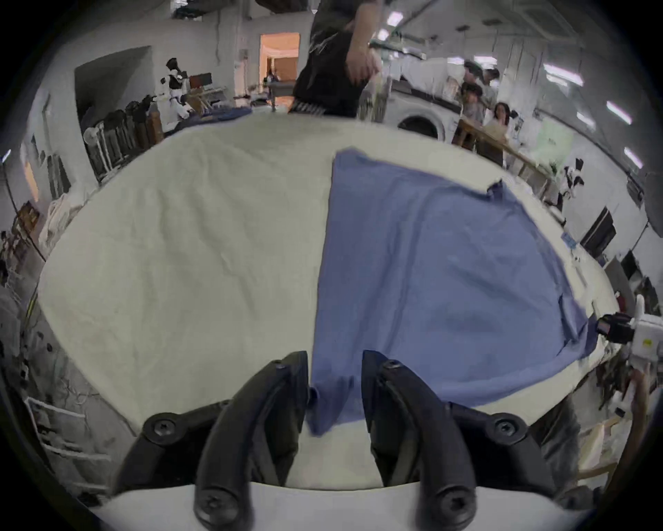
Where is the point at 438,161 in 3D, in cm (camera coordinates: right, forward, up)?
(34.4, 51.6, 33.5)

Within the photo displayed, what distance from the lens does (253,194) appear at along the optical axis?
0.269 metres

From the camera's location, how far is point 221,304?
165 millimetres

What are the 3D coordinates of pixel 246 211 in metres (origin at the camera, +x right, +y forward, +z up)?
(-0.116, 0.244, 0.074)

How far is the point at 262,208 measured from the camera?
0.824 feet

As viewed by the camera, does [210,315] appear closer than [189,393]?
No

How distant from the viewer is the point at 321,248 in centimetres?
22.2

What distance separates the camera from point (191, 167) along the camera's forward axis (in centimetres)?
32.0

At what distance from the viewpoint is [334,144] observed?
0.452 metres

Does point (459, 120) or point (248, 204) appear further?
point (459, 120)

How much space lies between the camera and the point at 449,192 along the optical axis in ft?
1.139

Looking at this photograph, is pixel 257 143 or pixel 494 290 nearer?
pixel 494 290

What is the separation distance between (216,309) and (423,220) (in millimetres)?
298

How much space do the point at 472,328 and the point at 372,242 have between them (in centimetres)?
16.2

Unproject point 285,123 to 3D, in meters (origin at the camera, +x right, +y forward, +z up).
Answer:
(-0.171, 0.594, 0.531)

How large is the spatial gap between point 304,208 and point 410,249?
5.95 inches

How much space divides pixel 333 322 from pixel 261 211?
0.173 metres

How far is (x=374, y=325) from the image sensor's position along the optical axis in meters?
0.178

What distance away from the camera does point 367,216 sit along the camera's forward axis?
0.268 metres

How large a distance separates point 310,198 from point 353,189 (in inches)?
2.94

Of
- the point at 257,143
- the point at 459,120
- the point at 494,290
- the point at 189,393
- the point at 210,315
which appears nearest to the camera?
the point at 189,393

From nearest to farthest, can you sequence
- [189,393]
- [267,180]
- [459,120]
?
[189,393]
[267,180]
[459,120]

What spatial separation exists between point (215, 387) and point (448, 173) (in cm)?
65.6
